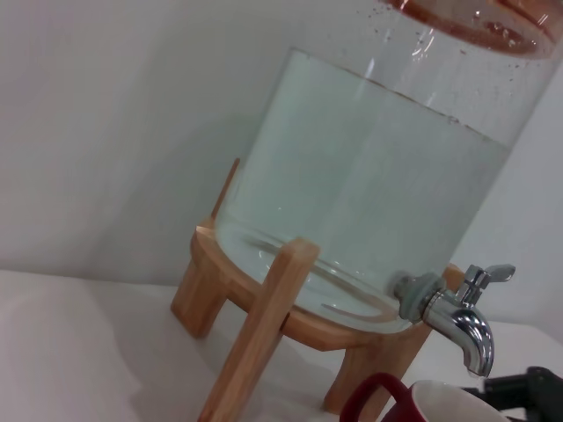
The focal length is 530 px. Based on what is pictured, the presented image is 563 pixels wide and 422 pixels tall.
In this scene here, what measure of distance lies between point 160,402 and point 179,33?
0.258 m

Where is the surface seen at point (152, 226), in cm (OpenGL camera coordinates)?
(-10.5, -1.1, -45.6)

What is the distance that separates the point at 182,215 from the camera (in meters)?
0.465

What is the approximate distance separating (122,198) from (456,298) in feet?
0.876

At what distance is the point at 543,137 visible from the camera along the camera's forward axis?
647 mm

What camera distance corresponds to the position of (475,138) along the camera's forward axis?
0.284 meters

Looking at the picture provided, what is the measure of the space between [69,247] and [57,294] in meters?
0.045

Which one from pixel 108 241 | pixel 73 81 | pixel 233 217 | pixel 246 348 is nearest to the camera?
pixel 246 348

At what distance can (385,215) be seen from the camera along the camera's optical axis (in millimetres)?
298

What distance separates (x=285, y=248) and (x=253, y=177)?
7.9 centimetres

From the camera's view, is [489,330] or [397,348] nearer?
[489,330]

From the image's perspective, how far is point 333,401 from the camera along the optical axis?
400 mm

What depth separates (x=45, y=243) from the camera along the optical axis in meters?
0.415

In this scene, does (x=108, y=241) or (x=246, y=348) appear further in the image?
(x=108, y=241)

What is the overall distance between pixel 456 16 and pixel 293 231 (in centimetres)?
14.2

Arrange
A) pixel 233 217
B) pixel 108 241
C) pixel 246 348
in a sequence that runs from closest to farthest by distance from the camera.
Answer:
pixel 246 348 < pixel 233 217 < pixel 108 241

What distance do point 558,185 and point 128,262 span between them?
55.9 centimetres

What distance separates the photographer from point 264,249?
32.5 cm

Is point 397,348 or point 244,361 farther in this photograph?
point 397,348

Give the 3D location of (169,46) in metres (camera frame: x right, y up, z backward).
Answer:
(-0.079, 0.124, -0.398)

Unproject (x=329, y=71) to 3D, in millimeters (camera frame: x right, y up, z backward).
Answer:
(28, 76, -286)

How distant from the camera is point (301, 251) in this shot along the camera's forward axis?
0.260 meters

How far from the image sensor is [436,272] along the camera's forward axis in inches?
12.48
